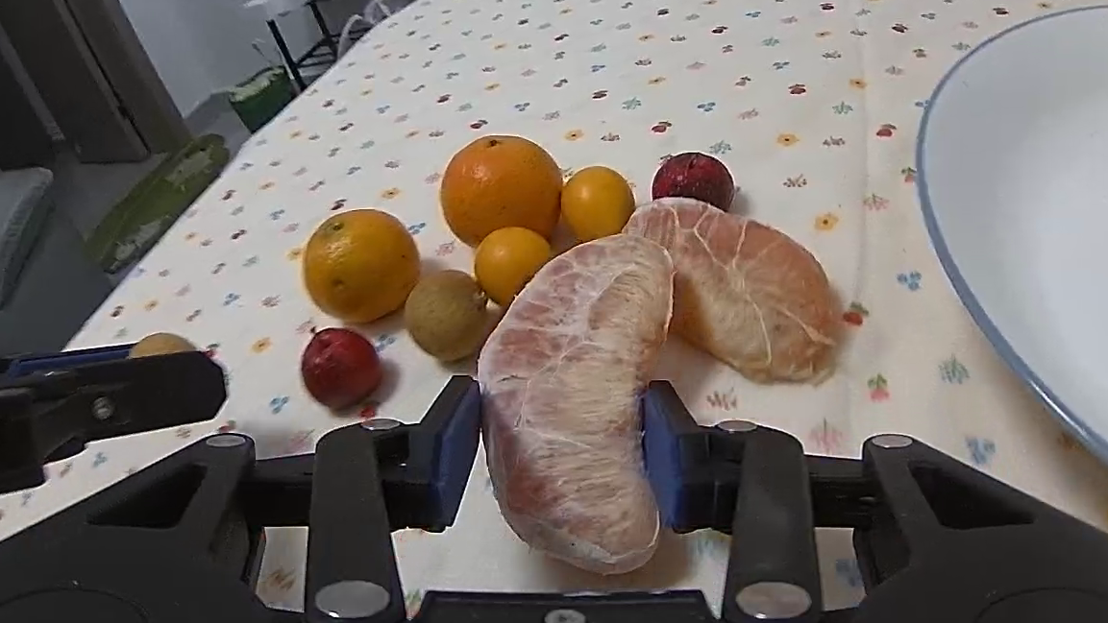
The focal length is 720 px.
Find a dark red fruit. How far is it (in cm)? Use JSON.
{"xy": [690, 175], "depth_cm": 22.1}
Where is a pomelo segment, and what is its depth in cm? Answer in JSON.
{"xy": [754, 300], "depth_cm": 17.8}
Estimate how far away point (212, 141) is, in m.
2.432
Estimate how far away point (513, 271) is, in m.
0.210
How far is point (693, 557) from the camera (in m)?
0.141
